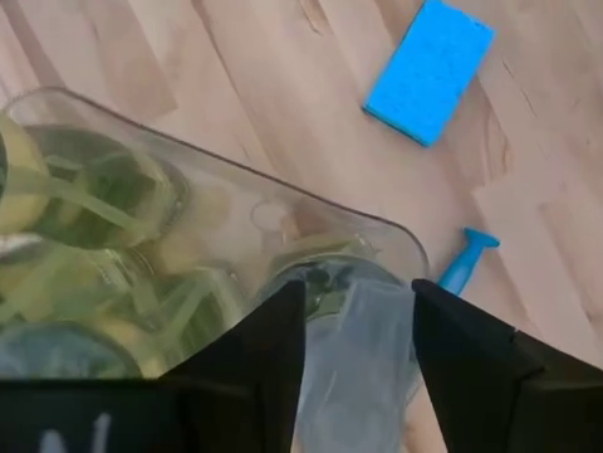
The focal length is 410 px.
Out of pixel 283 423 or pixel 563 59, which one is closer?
pixel 283 423

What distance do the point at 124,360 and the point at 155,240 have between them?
0.197 meters

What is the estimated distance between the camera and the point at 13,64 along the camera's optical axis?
335 millimetres

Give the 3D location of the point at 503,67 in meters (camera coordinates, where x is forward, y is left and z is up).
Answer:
(0.325, -0.166, 0.131)

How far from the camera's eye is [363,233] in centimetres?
32.7

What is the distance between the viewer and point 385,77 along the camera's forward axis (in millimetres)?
313

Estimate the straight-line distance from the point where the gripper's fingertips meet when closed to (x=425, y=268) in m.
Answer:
0.234

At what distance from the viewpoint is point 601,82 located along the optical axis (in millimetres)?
323

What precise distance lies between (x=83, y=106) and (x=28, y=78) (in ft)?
0.161

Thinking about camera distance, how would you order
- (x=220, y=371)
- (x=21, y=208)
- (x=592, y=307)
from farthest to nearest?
(x=592, y=307)
(x=21, y=208)
(x=220, y=371)

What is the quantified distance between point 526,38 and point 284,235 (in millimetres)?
258

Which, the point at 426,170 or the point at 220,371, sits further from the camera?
the point at 426,170

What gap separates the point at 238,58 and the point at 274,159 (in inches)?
3.38

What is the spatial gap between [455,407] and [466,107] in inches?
11.80

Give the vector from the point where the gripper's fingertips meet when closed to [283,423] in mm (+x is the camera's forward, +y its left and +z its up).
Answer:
(-32, 20, -17)

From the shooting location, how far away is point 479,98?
1.067 ft

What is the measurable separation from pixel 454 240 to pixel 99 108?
0.305 m

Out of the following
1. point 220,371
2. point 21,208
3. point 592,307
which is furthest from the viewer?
point 592,307

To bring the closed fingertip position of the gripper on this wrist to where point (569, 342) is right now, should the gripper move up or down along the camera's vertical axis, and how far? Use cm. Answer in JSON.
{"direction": "down", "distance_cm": 7.7}

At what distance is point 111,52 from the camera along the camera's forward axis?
1.091ft

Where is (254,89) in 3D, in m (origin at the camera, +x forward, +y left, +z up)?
(0.330, 0.037, 0.109)

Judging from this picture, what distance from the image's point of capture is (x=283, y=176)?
0.330 meters

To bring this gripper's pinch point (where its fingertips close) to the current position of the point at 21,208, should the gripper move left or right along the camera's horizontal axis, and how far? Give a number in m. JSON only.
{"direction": "left", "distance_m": 0.124}

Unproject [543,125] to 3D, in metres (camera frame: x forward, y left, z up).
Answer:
(0.324, -0.200, 0.084)

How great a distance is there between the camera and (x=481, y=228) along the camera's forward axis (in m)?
0.325

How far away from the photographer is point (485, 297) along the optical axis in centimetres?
32.6
